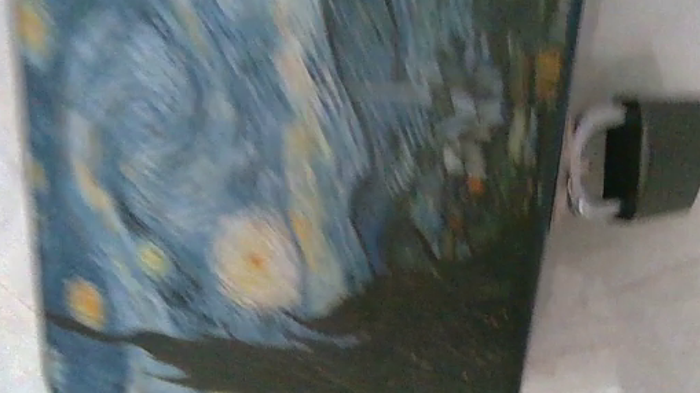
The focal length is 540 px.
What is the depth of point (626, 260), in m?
0.165
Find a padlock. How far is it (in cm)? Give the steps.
Position in the image: (658, 139)
Edges: (637, 99), (637, 217)
Apparent span = 217 - 99 = 118 px
Actual span: about 2.9 cm
Depth = focal length * actual span / apparent span = 540 * 2.9 / 118 = 13.3 cm
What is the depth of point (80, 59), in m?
0.121
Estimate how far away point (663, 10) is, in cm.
14.8
